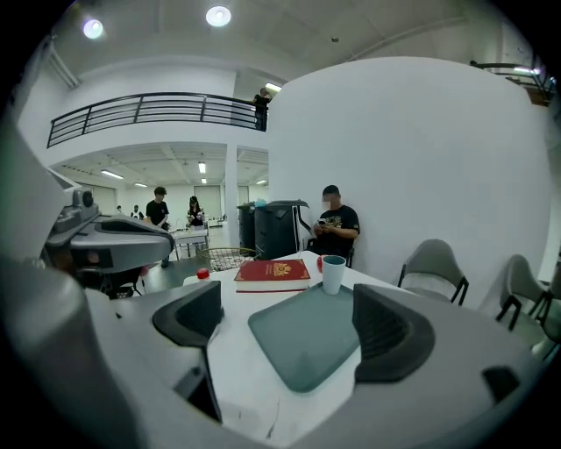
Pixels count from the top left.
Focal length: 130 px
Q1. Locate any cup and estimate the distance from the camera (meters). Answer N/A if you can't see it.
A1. (333,273), 0.38 metres

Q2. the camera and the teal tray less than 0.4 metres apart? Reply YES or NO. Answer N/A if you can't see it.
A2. YES

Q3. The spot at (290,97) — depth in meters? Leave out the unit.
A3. 2.03

